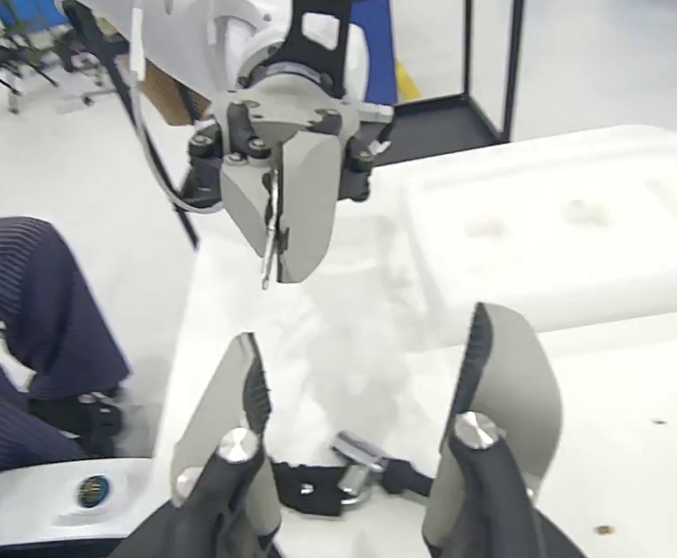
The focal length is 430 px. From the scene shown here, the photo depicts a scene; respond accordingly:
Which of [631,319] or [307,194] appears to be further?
[631,319]

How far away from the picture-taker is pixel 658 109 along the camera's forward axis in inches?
71.92

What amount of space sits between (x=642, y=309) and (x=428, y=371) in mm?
180

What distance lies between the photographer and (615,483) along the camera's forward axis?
236mm

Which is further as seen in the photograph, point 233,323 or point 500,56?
point 500,56

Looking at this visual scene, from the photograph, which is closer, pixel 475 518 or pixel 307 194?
pixel 475 518

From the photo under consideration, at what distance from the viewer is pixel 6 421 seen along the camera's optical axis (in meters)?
0.63

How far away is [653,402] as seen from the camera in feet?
0.89

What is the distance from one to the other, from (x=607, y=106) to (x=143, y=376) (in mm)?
2132

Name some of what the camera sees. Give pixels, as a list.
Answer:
- key (269,253)

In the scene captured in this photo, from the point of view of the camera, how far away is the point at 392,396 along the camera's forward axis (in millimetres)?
316

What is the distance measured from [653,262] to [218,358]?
1.204 ft

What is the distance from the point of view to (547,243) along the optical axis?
0.37 metres

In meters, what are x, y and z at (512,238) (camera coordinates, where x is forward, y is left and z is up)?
(0.381, -0.151, 0.036)

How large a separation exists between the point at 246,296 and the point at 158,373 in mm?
872

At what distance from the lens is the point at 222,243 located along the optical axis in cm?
50.4

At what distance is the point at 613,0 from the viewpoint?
317.8 centimetres

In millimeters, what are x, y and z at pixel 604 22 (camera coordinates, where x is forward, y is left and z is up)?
(2782, -1682, 1644)
